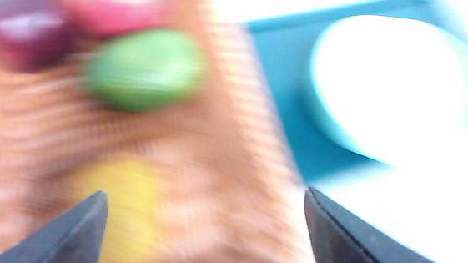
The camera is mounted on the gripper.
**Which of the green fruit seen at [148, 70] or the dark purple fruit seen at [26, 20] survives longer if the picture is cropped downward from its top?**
the green fruit

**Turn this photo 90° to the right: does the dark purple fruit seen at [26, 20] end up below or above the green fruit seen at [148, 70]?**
above

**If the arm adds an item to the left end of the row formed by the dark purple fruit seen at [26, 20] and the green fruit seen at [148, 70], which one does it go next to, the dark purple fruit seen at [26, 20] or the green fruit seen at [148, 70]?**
the dark purple fruit

